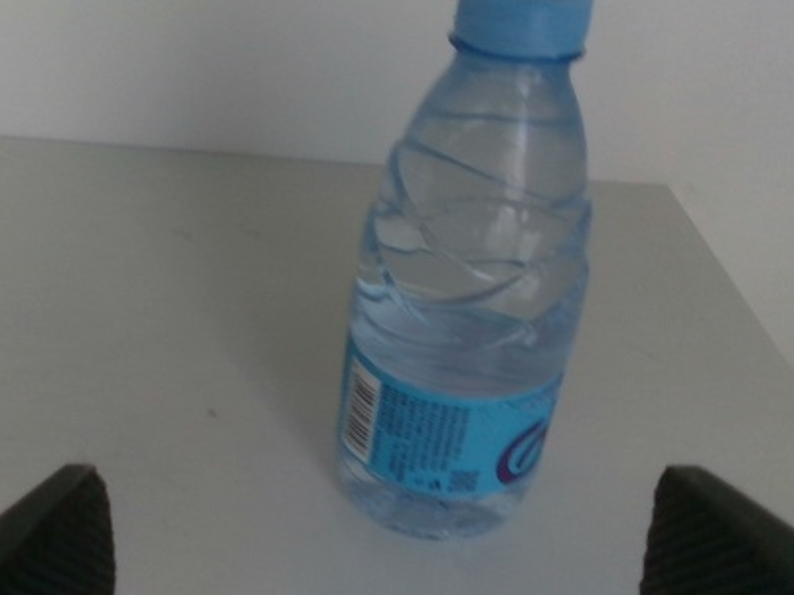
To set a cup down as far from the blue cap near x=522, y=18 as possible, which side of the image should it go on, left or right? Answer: left
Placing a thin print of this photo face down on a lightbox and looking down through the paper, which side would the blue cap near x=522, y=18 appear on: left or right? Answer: left
